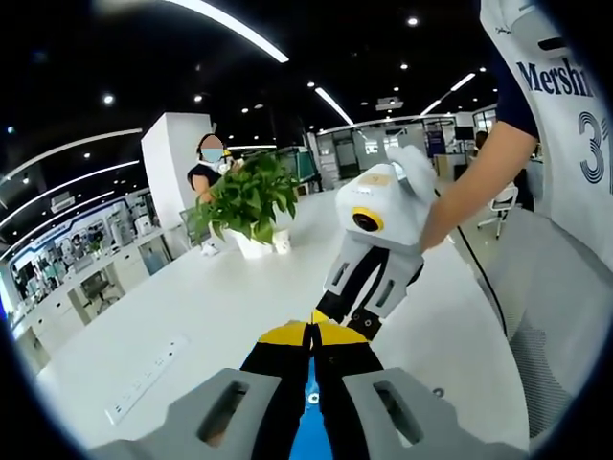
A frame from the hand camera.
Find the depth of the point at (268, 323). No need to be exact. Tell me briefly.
The point at (268, 323) has a depth from the camera of 0.36 meters.

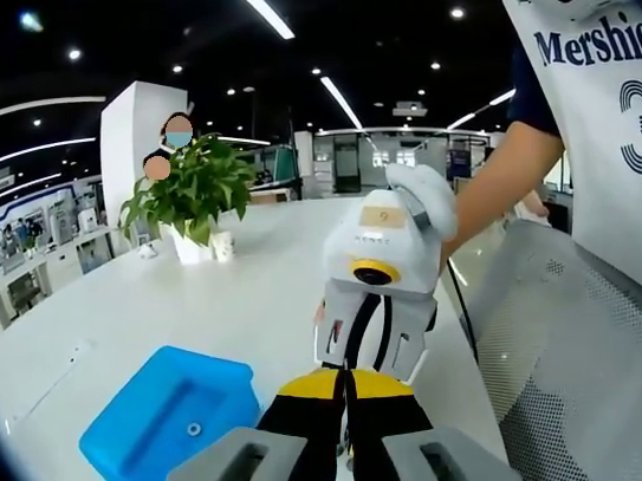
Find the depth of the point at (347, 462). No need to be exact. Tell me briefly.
The point at (347, 462) has a depth from the camera of 0.14 meters.

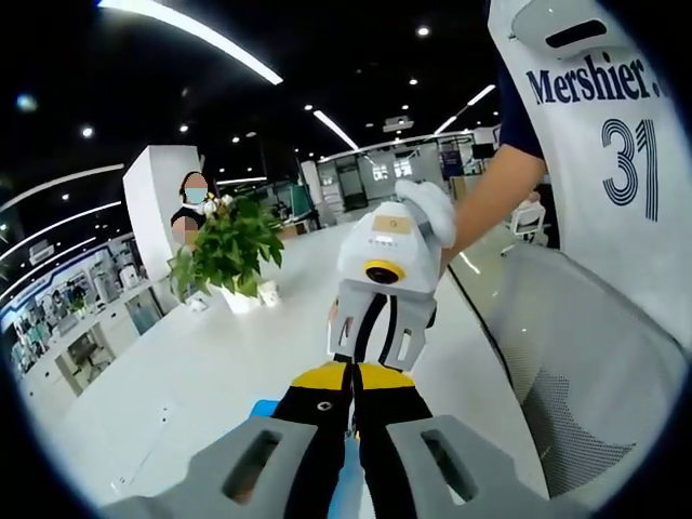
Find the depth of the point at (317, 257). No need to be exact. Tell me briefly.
The point at (317, 257) has a depth from the camera of 1.08 meters.

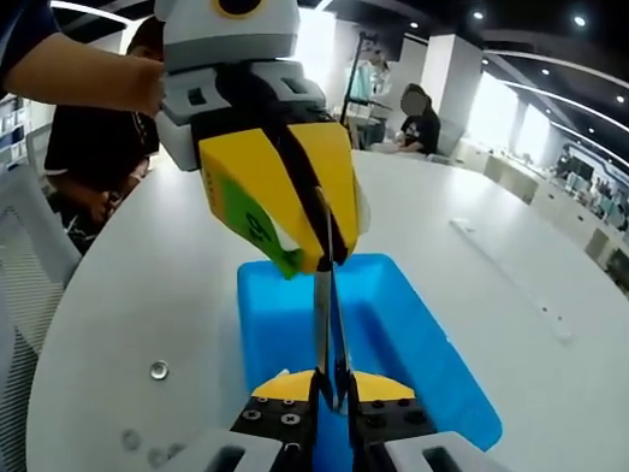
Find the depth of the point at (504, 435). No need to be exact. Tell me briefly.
The point at (504, 435) has a depth from the camera of 0.11 meters.

